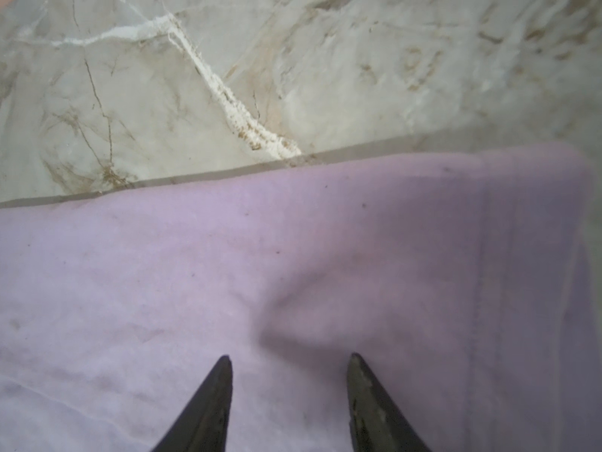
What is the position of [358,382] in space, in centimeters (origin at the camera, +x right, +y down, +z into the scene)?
(1.8, 4.7, 8.3)

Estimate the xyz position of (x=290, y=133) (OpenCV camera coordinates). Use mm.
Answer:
(-5, -41, 119)

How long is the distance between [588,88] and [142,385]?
218 millimetres

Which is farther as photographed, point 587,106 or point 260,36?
point 260,36

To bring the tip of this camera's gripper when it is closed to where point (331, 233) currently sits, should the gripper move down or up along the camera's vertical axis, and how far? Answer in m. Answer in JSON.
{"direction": "up", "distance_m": 0.047}

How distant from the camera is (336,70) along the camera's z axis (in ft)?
0.374

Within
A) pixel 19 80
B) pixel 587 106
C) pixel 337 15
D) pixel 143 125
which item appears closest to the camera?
pixel 587 106

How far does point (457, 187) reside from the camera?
0.303 feet

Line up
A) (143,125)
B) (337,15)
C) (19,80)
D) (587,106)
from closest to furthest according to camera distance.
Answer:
(587,106), (337,15), (143,125), (19,80)

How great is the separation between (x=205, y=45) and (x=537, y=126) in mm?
160

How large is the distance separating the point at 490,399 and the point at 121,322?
0.173 meters

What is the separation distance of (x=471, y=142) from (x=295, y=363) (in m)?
0.105

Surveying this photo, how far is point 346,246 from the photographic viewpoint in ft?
0.342

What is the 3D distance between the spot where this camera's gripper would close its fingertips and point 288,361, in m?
0.014

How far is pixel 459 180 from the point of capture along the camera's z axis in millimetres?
92

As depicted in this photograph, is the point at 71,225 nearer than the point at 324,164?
No

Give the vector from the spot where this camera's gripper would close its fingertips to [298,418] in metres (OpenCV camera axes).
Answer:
(0.004, 0.024, 0.010)

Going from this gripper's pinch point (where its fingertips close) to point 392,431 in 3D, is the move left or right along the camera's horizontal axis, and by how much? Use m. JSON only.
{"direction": "right", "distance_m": 0.027}

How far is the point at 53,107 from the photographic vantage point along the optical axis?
0.640ft

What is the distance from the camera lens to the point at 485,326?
0.285 feet

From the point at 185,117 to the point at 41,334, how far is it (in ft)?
0.561

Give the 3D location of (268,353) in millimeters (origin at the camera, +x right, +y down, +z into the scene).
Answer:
(-15, 52, 112)

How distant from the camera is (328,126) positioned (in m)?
0.113

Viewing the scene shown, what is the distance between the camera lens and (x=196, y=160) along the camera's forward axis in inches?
5.39

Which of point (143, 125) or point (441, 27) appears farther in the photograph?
point (143, 125)

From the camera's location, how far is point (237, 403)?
114 mm

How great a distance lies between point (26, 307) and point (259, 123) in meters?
0.213
